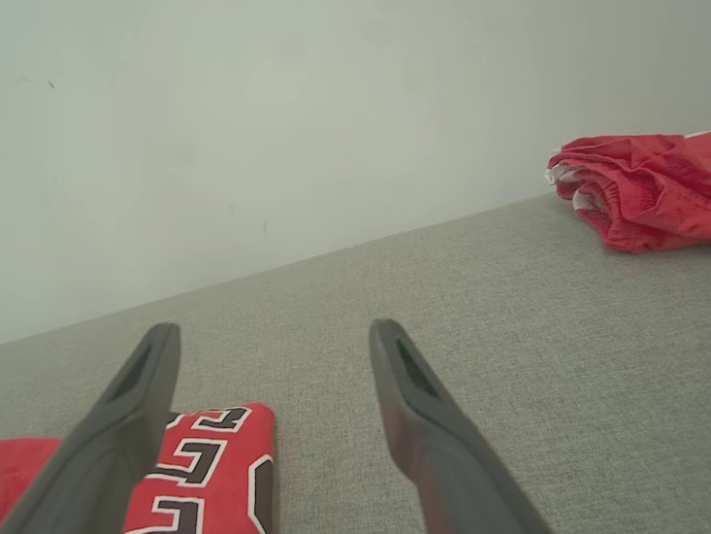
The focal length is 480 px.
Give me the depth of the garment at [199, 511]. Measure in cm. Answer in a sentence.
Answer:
In camera coordinates, the garment at [199, 511] has a depth of 18.0 centimeters.
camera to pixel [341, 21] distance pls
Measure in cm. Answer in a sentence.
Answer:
The distance from the camera to pixel [341, 21] is 56.5 centimeters.
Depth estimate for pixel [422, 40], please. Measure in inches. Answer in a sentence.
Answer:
Pixel [422, 40] is at a depth of 22.7 inches.
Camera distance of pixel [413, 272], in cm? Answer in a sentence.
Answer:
The camera sees pixel [413, 272] at a depth of 37.6 centimeters.
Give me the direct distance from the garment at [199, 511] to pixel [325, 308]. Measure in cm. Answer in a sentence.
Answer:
Measured point to point, the garment at [199, 511] and pixel [325, 308] are 19.3 centimeters apart.
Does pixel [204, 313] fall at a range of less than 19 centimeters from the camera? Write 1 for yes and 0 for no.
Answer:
0
